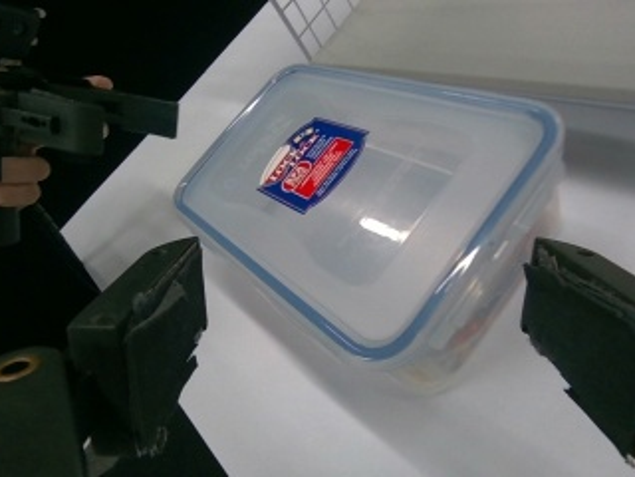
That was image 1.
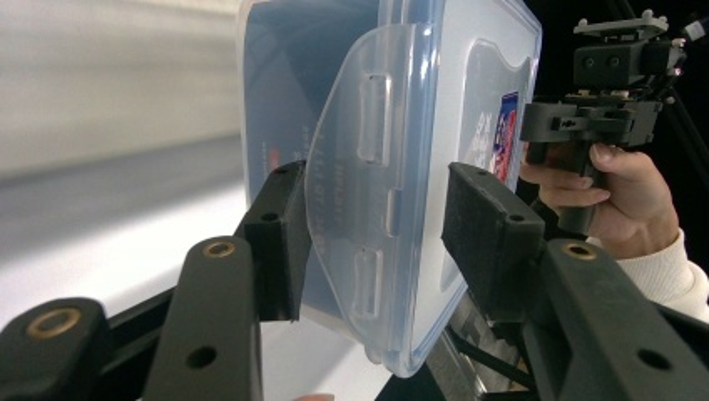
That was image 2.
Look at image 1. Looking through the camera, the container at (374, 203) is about eighteen centimetres away.
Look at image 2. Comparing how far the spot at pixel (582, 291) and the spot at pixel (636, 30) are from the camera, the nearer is the spot at pixel (582, 291).
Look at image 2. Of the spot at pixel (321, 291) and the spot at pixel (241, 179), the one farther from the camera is the spot at pixel (241, 179).
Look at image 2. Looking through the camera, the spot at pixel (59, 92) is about twenty-three centimetres away.
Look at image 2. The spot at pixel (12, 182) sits twenty-one centimetres from the camera.
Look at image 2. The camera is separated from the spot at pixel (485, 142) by nineteen centimetres.
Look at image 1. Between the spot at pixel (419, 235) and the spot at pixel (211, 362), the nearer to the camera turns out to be the spot at pixel (419, 235).
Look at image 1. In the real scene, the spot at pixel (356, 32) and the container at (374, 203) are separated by twenty-five centimetres, point to point.
